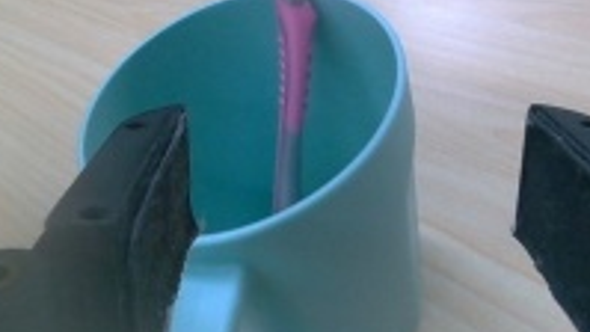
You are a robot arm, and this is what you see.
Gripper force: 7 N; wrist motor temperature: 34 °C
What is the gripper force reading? The gripper force reading is 7 N.
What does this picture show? It shows a teal mug holding a slim pink-handled object, seen between a gripper's two dark jaws.
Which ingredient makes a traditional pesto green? Fresh basil makes a traditional pesto green.
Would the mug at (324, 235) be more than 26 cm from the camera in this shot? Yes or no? no
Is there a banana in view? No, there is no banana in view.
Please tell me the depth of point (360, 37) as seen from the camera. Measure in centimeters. 17.8
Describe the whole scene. A teal mug stands on a light wood-grain surface with a slim pink and greyish handle, like a toothbrush's, resting inside it. The dark jaws of a gripper are visible at the left and right edges of the photo.
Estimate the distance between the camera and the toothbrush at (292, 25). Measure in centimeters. 17.6
